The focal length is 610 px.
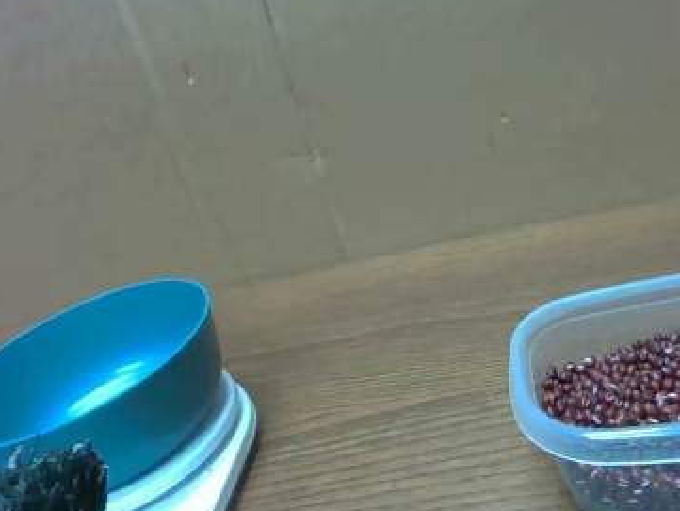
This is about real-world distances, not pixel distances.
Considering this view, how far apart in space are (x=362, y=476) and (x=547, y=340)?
0.451 ft

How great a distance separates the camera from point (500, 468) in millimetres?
335

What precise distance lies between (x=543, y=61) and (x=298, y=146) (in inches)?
9.88

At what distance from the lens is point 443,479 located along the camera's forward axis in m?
0.342

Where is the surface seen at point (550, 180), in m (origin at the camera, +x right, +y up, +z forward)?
(0.208, 0.074, 0.584)

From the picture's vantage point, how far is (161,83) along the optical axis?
63.1 cm

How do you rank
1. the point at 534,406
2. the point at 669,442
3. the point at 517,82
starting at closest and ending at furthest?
the point at 669,442, the point at 534,406, the point at 517,82

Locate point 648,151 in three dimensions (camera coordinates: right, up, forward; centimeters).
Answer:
(29.3, 9.9, 55.2)

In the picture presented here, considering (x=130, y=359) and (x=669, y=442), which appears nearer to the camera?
(x=669, y=442)

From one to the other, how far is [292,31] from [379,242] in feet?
0.740

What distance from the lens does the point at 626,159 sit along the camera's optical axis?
1.836ft

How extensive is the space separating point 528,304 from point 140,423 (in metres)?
0.293

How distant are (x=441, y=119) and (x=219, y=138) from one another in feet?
0.748

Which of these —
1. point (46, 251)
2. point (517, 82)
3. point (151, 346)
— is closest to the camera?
point (151, 346)

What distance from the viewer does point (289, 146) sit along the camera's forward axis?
62.9cm

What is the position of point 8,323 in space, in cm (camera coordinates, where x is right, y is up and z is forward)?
(-40.9, -8.4, 80.4)

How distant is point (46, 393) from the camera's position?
44.4 centimetres

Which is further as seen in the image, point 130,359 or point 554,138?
point 554,138

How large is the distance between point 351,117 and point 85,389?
33.4cm

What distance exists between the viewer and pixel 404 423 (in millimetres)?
397

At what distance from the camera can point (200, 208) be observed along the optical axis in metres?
0.680

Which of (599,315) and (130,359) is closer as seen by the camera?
(599,315)

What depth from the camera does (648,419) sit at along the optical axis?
27.1 cm
